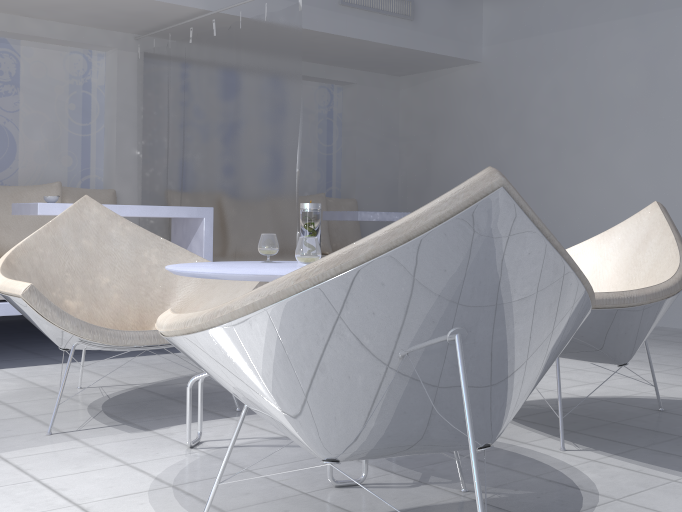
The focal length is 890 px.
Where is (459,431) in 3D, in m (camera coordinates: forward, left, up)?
(1.73, -0.23, -0.34)

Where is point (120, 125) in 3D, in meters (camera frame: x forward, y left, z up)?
(6.31, 1.56, 0.93)

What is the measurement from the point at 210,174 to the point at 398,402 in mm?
4103

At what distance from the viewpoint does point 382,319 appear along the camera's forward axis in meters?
1.52

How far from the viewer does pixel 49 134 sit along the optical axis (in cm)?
620

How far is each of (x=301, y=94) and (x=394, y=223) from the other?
3.46 m

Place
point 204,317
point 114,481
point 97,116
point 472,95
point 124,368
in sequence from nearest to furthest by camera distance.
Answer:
point 204,317 → point 114,481 → point 124,368 → point 97,116 → point 472,95

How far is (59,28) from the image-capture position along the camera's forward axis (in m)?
6.01

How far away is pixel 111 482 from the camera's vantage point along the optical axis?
2.28 meters

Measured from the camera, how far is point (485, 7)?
23.4 feet

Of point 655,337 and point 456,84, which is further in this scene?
point 456,84

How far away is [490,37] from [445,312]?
5951 mm

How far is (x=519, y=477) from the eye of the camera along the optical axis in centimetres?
235

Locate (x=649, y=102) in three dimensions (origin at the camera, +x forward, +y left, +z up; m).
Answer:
(5.98, -2.11, 1.05)

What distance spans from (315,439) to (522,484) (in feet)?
2.77

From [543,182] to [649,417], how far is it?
3807 millimetres

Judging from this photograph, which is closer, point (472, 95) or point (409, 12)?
point (409, 12)

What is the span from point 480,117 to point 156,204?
9.05 feet

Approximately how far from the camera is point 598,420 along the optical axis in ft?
9.97

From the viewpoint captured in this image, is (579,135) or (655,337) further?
(579,135)

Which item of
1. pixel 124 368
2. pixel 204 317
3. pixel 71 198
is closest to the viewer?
pixel 204 317

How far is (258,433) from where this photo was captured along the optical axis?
281 centimetres

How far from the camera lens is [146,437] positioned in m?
2.75
